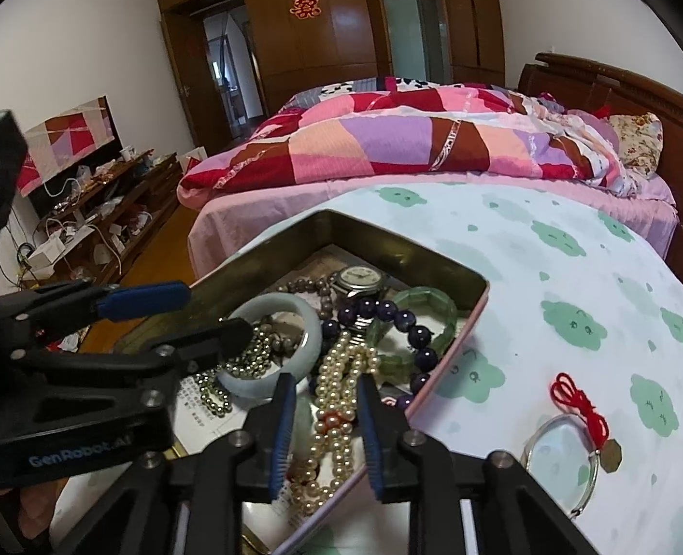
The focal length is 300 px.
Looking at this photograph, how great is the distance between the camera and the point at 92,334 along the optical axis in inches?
40.11

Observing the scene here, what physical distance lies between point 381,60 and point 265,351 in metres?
3.184

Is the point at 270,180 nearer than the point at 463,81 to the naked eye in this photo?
Yes

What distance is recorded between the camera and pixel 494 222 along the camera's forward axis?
11.27 inches

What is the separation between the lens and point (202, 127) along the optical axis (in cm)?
288.9

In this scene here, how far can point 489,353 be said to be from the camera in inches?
7.01

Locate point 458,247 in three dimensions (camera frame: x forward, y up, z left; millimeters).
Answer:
(263, 30, -110)

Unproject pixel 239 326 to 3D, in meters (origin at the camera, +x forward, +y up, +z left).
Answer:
(0.126, -0.022, 0.046)

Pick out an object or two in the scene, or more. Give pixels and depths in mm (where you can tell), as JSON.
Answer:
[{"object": "pearl necklace", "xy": [335, 389]}, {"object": "watch", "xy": [359, 278], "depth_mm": 214}, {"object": "round table", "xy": [572, 277], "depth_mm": 215}, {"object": "green bracelet", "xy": [427, 302]}, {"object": "pale jade bangle", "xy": [277, 306]}, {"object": "dark bead bracelet", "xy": [393, 311]}]

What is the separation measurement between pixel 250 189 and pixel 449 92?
33.66 inches

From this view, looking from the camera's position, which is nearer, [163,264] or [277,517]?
[277,517]

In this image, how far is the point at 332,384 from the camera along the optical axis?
14.7 centimetres

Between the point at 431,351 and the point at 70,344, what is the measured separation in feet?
4.946

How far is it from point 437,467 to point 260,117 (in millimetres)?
4911

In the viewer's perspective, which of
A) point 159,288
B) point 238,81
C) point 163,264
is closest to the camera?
point 159,288

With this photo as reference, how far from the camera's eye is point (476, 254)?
9.93 inches

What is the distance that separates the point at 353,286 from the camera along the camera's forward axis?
20.5cm

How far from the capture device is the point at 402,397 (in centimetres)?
14.5
